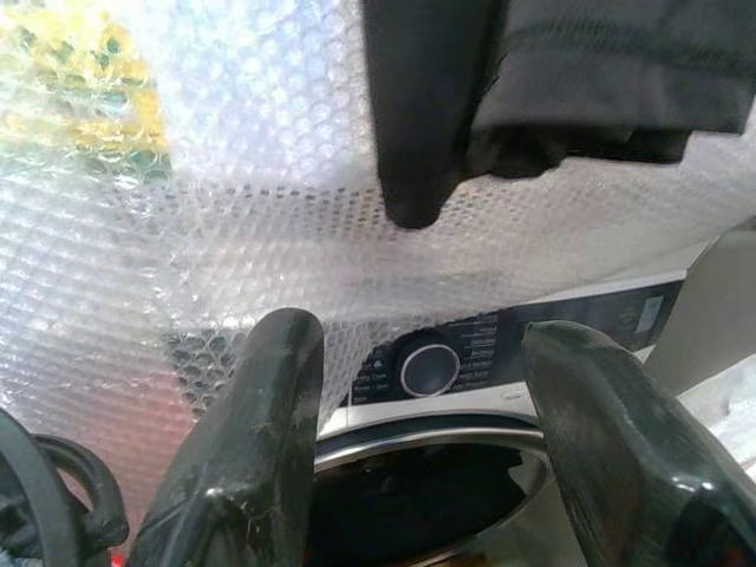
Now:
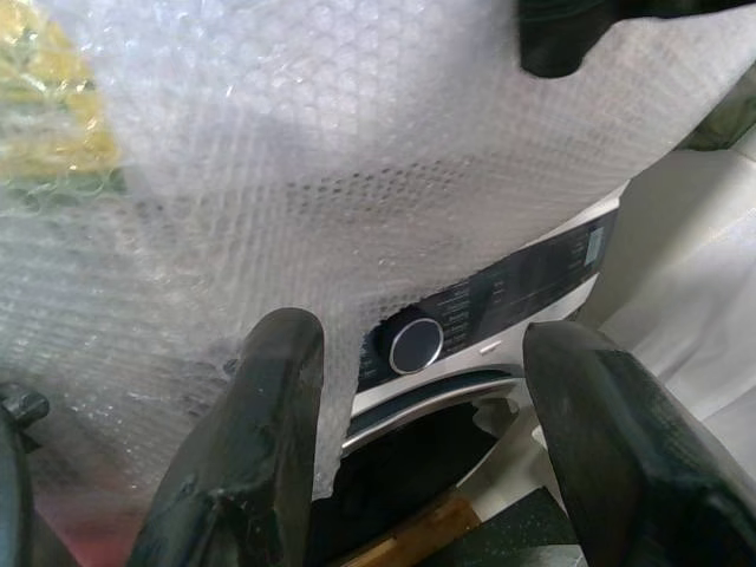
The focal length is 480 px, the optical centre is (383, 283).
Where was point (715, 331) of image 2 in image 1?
out of view
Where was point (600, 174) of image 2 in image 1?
[647, 235]
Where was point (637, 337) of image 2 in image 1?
hidden
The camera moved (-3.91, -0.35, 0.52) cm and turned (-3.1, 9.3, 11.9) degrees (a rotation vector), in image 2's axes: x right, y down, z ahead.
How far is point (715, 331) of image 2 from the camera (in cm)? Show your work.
In image 1: out of view, so can't triangulate
Depth by eye ≈ 47.3 cm
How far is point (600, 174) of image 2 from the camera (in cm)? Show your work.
In image 1: (647, 235)
Lens distortion: small
Corrected for the turn = (647, 235) rotated by (3.1, -9.3, -11.9) degrees = (539, 170)
Shift in x = 539 − 600 = -61 px
Pixels from centre = 539 − 383 = 156 px
Depth = (focal length × move right − pixels from centre × move ahead) ÷ shift = (480 × (-3.91) − 156 × 0.52) ÷ (-61) = (-1876.8 − 81.12) ÷ (-61) = -1957.92 ÷ (-61) = 32.1 cm
